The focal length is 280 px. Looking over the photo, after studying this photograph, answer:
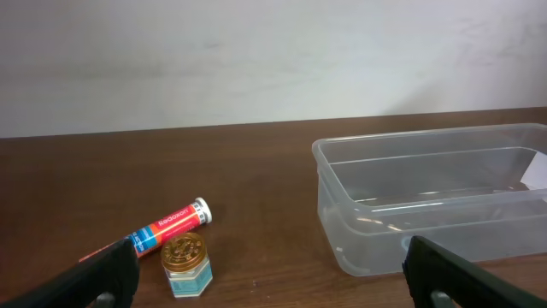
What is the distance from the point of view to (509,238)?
0.896 feet

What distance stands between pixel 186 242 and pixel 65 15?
0.49 m

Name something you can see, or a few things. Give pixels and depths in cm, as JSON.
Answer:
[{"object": "small gold-lidded jar", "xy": [186, 264], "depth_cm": 24.2}, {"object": "orange tube", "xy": [167, 226], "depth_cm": 31.2}]

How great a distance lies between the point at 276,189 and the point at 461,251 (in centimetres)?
23.5

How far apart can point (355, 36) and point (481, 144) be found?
0.32 metres

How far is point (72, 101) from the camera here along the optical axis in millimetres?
558

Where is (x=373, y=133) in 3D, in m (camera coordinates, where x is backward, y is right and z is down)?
(-0.570, 0.204, -0.045)

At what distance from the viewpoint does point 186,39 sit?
0.53 metres

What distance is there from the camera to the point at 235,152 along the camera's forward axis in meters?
0.51

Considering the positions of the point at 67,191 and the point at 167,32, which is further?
the point at 167,32

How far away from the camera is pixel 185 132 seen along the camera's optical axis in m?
0.59

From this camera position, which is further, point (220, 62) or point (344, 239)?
point (220, 62)

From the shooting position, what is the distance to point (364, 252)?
10.02 inches

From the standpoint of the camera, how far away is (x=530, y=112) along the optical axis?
65.5 centimetres

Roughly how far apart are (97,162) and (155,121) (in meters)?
0.15

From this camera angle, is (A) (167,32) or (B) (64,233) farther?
(A) (167,32)

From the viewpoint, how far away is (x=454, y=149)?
359 millimetres

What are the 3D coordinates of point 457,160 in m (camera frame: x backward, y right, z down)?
(-0.368, 0.245, 0.008)
